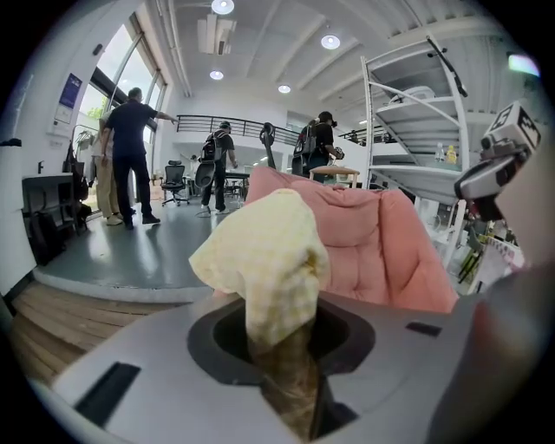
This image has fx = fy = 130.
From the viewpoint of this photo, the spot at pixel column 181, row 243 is 1021mm away.
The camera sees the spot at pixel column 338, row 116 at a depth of 6427mm.
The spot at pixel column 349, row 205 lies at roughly 406mm from the camera.
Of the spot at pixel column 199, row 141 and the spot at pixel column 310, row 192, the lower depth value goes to the spot at pixel column 310, row 192.
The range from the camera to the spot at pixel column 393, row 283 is 335mm.
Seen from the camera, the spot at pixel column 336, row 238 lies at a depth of 390mm.
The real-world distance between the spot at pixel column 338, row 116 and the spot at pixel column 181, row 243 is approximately 9882mm.
